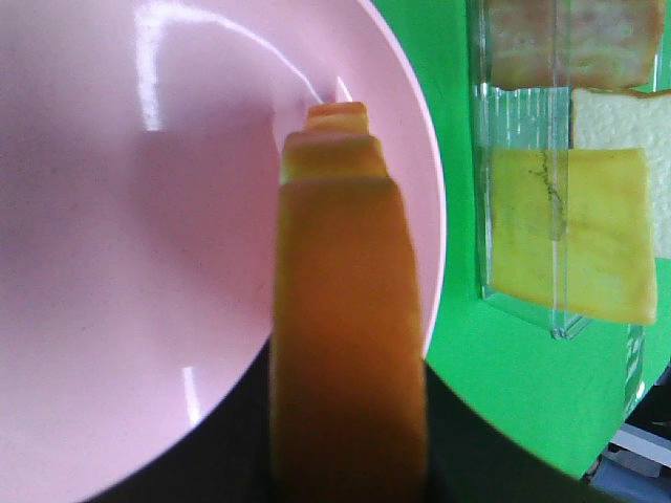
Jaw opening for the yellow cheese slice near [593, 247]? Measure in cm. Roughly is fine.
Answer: About 7 cm
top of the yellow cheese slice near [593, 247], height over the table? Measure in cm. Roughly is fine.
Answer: About 9 cm
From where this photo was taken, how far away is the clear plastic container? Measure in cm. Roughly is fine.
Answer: About 24 cm
